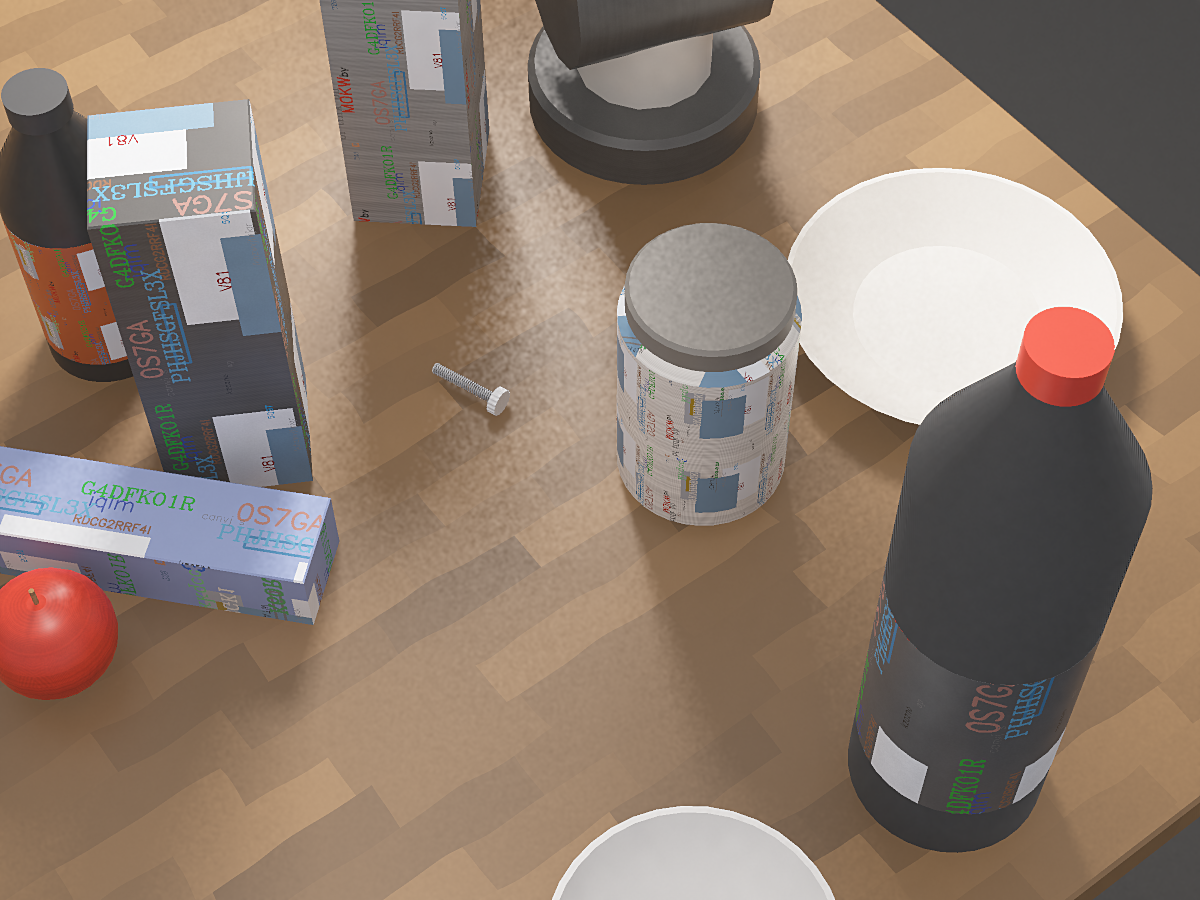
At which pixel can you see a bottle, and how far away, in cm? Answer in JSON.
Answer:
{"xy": [56, 225], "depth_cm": 96.3}

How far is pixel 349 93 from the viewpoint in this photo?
1043 mm

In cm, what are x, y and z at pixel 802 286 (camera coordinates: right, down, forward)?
(10.5, -8.5, 107.1)

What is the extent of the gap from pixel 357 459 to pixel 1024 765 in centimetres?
37.1

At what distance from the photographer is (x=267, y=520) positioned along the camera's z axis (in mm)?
967

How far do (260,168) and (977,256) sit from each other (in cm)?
40.0

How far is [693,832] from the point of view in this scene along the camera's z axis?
888 millimetres

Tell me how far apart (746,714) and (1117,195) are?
1359 mm

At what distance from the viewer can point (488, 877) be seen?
2.973ft

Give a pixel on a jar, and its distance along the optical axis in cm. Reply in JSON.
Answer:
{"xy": [706, 372], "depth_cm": 91.0}

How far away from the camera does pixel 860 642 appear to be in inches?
38.30

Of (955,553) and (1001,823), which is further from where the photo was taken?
(1001,823)

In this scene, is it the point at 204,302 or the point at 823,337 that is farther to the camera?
the point at 823,337

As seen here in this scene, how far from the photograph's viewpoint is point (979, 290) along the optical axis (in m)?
1.09

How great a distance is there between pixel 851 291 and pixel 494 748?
0.32m

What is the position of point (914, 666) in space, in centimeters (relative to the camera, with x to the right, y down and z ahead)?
(12.3, 8.4, 80.4)

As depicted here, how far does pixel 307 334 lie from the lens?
1080mm

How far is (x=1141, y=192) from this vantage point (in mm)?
2166

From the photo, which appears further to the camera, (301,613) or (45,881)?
(301,613)
